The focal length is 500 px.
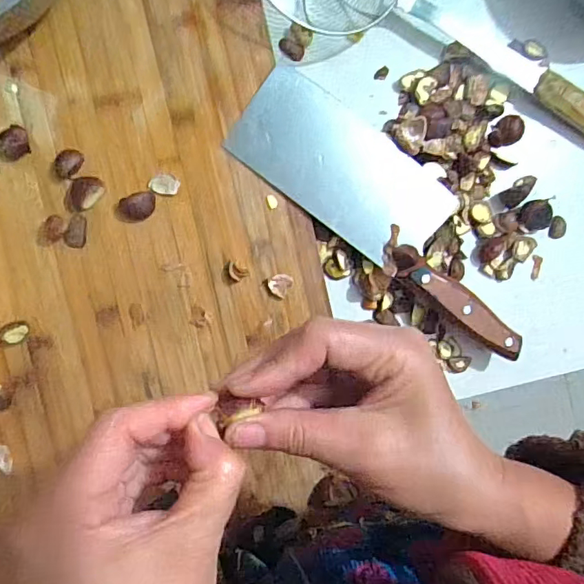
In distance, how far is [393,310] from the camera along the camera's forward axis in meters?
0.444

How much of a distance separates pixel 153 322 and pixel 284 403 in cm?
19.4

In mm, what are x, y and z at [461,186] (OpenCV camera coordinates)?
(151, -93, 444)

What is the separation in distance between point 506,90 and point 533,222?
0.398ft

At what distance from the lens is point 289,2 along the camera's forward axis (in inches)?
16.77

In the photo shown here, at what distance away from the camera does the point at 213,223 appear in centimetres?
40.9

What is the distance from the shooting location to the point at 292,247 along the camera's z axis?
41.7cm

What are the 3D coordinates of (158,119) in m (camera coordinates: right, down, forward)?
(-0.109, -0.140, 0.405)

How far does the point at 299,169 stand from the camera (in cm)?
41.4

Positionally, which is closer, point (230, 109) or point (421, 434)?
point (421, 434)

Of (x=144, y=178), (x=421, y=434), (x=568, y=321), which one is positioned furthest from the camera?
(x=568, y=321)

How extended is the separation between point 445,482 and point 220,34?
1.232 feet

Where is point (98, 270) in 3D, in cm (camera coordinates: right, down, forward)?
(-15.6, -1.7, 40.2)

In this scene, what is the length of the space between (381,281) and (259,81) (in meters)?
0.196

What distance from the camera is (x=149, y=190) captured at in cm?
40.1

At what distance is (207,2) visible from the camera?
410mm

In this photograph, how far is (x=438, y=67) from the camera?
1.461ft

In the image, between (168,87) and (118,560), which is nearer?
(118,560)

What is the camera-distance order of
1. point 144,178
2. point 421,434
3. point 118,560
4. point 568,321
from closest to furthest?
point 118,560
point 421,434
point 144,178
point 568,321

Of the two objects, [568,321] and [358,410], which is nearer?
[358,410]

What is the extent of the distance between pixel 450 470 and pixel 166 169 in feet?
1.019

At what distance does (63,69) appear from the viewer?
397 millimetres

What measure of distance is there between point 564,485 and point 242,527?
0.864 ft
